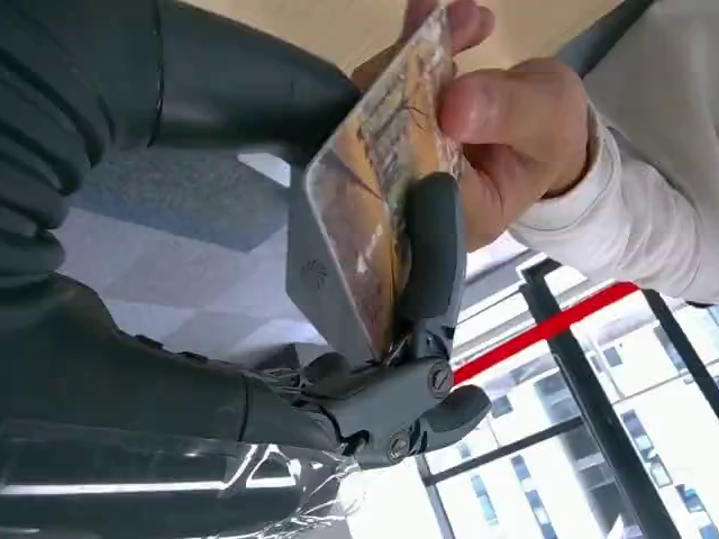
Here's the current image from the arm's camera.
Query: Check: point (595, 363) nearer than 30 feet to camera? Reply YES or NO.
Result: YES.
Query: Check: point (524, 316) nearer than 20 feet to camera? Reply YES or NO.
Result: YES.
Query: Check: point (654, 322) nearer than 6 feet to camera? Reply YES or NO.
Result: NO.
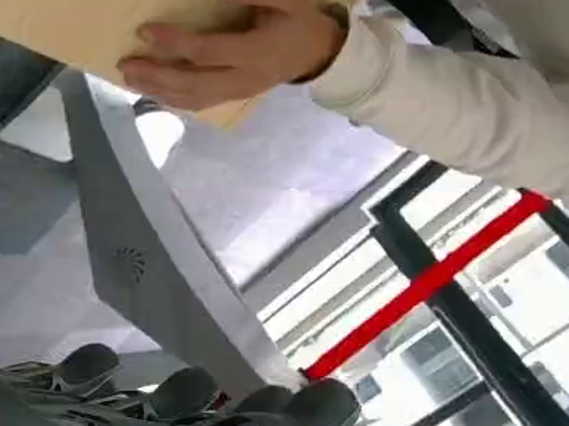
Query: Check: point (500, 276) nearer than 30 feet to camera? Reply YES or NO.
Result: YES.
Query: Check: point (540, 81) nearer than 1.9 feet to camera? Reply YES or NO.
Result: NO.
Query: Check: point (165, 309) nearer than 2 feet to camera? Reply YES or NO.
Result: NO.
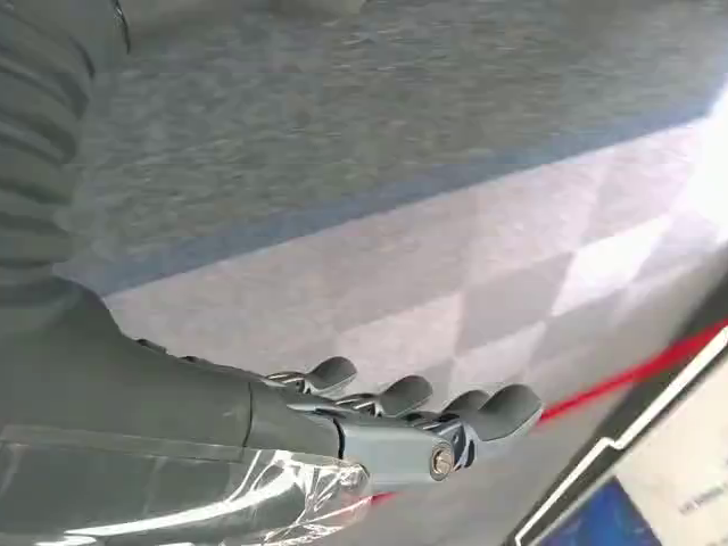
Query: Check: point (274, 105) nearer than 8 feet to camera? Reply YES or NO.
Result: YES.
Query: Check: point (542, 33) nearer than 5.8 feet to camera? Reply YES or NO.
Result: YES.
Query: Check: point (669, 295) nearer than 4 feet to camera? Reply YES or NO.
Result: NO.
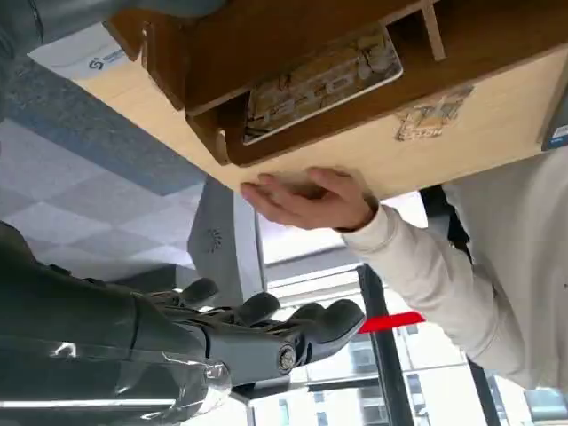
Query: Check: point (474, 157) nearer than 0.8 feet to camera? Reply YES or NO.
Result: NO.
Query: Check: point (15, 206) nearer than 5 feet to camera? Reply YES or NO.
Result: NO.
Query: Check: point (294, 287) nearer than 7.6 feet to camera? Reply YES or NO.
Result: NO.
